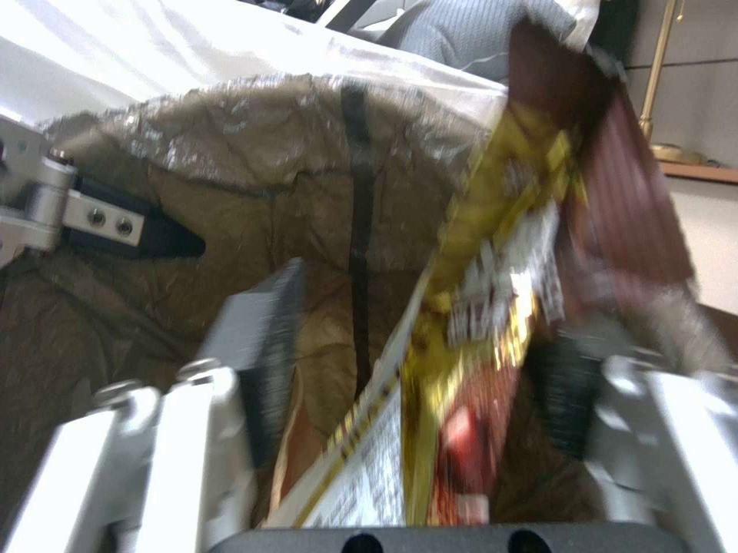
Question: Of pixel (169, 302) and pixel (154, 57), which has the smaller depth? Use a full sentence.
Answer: Between pixel (169, 302) and pixel (154, 57), the one closer to the camera is pixel (169, 302).

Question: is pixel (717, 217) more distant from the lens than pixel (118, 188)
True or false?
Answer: True.

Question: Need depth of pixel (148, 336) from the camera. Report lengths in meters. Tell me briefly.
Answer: By my estimate, pixel (148, 336) is 0.20 m from the camera.

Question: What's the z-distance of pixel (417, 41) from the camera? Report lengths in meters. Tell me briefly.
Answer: The z-distance from the camera to pixel (417, 41) is 0.77 m.

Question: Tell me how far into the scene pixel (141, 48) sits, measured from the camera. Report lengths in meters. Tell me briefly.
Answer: Pixel (141, 48) is at a depth of 0.42 m.

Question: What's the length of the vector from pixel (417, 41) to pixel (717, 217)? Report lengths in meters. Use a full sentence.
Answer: The direct distance between pixel (417, 41) and pixel (717, 217) works out to 0.57 m.

